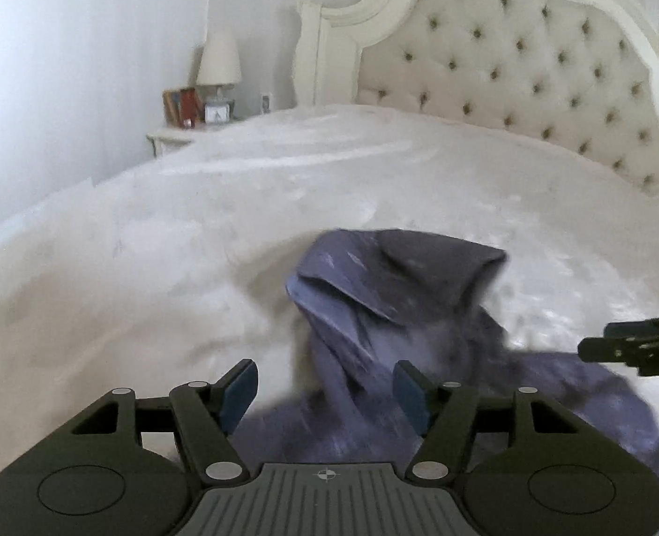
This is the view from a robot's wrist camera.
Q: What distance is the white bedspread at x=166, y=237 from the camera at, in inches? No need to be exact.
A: 16
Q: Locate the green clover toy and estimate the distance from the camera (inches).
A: No green clover toy visible
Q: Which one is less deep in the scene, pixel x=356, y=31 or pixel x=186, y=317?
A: pixel x=186, y=317
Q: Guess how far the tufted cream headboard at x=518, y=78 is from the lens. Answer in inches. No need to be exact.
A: 35
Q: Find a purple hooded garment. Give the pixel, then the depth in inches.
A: x=391, y=303, 13 in
